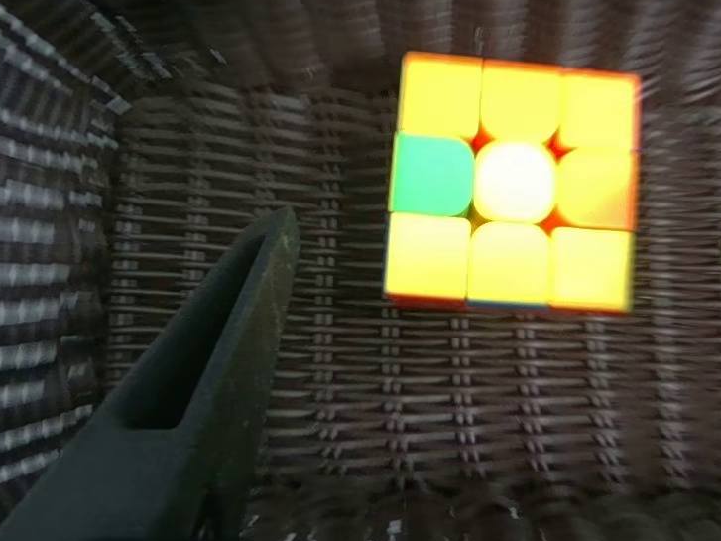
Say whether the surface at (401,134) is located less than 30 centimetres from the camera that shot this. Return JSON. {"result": true}
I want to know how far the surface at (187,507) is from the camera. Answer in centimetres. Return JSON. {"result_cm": 7.2}
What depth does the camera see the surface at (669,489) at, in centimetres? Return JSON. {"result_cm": 18.7}
